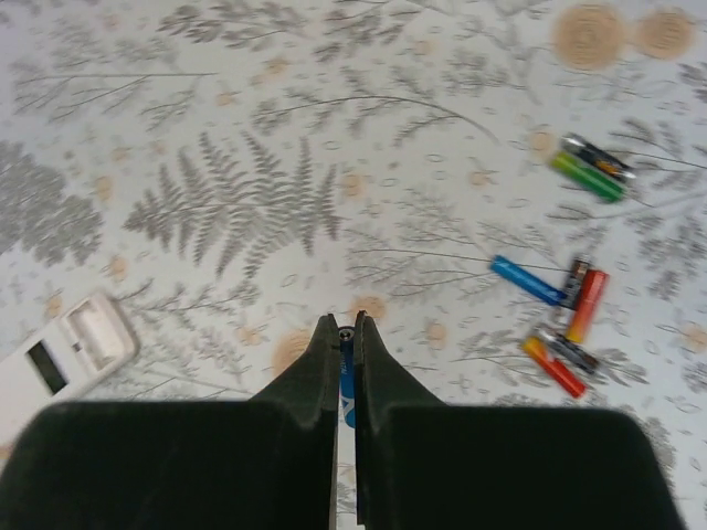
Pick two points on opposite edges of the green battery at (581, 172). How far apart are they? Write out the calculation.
Actual size ~ 4.3 cm
Edge pixels: (555, 156), (621, 197)
Size in pixels = sqrt((621 - 555)**2 + (197 - 156)**2) = 78 px
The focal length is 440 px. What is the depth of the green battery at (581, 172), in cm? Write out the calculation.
Distance from the camera = focal length * actual size / size in pixels = 440 * 4.3 / 78 = 24.3 cm
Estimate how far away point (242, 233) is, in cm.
29.2
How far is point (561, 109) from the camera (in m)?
0.26
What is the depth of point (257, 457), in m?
0.03
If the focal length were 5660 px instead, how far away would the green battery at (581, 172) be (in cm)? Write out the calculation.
Distance from the camera = focal length * actual size / size in pixels = 5660 * 4.3 / 78 = 312.0 cm
